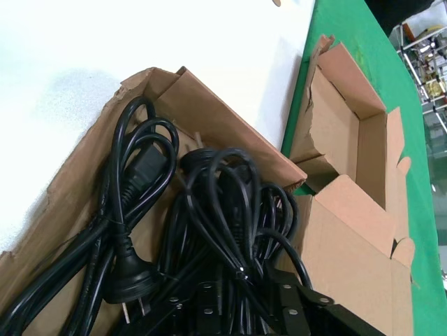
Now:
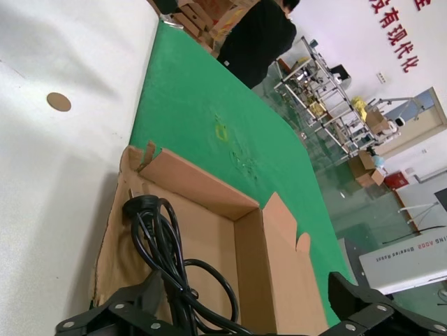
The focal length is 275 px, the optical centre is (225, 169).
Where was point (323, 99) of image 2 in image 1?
[444, 78]
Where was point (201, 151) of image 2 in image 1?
hidden
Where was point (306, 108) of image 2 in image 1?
[421, 85]
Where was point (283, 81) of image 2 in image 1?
[403, 50]
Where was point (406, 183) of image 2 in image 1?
out of view
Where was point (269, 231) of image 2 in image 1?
[388, 131]
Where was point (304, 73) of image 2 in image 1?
[432, 44]
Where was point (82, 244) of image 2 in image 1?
[286, 85]
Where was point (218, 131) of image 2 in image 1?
[358, 56]
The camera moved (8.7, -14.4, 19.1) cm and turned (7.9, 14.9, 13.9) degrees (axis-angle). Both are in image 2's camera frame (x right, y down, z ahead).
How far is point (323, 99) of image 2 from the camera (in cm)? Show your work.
Match in image 1: (444, 78)
Lens distortion: small
With the camera's turn undone = (444, 78) rotated by (-7.9, -14.9, -13.9) degrees = (322, 95)
Parallax in y = 95 - 99 = -4 px, too small to triangulate
Depth ~ 475.0 cm
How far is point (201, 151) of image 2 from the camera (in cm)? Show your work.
Match in image 1: hidden, so can't triangulate
Depth ~ 46.2 cm
